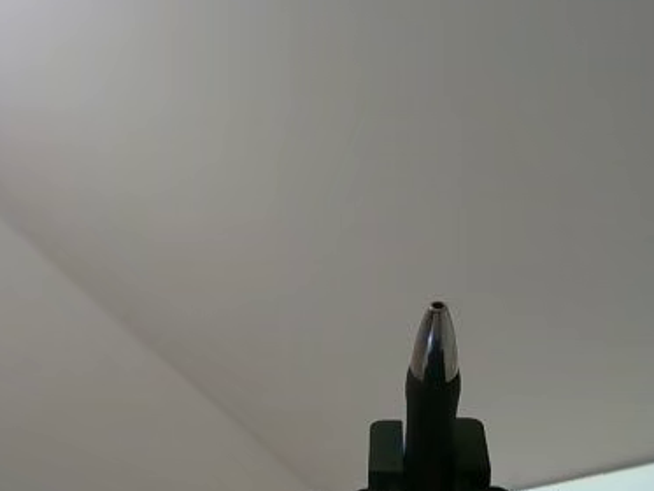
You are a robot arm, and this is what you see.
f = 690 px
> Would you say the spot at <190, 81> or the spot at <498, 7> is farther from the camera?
The spot at <190, 81>.
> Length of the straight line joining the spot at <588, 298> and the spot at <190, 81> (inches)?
~13.1 in.
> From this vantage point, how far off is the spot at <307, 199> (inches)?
~21.6 in.
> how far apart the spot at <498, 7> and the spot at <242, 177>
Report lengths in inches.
~11.0 in.
